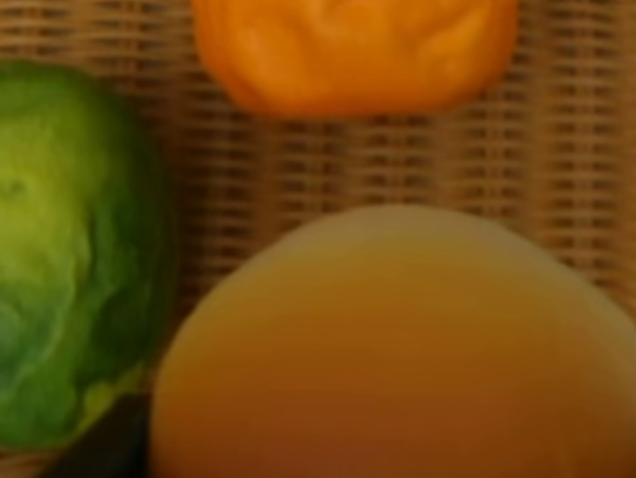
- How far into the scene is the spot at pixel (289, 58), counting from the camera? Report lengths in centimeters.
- 20.4cm.
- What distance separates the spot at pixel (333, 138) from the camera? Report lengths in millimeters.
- 270mm.
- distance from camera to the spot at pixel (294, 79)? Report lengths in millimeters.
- 206mm.
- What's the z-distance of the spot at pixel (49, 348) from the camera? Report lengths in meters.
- 0.202m.
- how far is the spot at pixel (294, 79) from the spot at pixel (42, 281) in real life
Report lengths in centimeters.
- 6.6cm.
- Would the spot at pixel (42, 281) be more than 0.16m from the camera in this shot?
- Yep.
